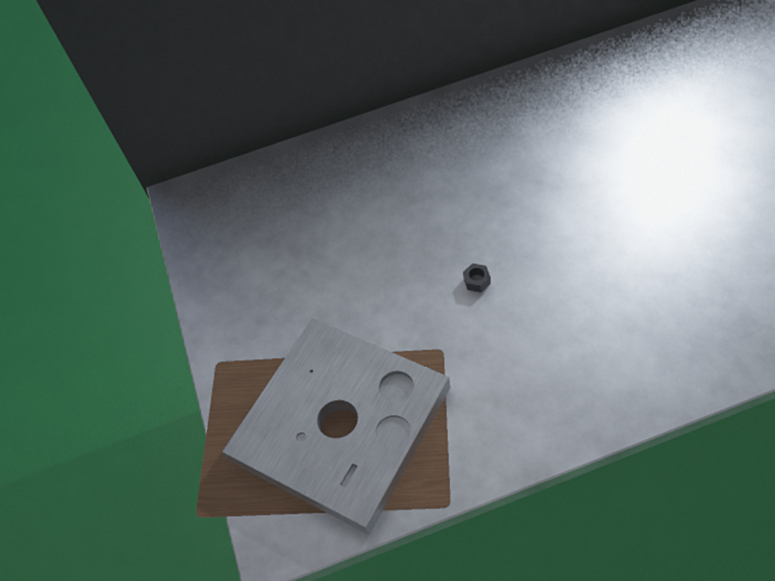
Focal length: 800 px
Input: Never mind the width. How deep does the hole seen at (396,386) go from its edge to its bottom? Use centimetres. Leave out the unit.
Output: 0.9
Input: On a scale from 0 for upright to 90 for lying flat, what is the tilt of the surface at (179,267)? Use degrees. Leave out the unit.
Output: 90
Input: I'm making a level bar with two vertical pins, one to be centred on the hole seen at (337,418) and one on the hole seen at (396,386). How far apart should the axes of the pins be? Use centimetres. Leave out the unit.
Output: 7.9
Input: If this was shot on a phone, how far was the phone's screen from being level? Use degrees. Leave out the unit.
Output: 34
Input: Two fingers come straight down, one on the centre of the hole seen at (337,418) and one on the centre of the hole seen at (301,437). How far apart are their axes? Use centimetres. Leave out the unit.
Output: 4.7
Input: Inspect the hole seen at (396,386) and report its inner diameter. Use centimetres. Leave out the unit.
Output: 4.2
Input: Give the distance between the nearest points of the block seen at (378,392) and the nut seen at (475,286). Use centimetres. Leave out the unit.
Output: 13.6
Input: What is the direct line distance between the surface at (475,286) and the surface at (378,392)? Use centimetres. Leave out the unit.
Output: 19.6
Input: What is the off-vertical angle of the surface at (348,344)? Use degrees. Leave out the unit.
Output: 90
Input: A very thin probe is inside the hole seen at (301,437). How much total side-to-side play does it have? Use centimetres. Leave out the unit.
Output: 1.2
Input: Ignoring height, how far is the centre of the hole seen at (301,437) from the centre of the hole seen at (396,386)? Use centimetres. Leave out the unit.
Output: 12.6
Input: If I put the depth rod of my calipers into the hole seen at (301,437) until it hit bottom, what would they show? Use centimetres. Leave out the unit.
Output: 0.3
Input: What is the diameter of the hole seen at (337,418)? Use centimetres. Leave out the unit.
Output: 4.9
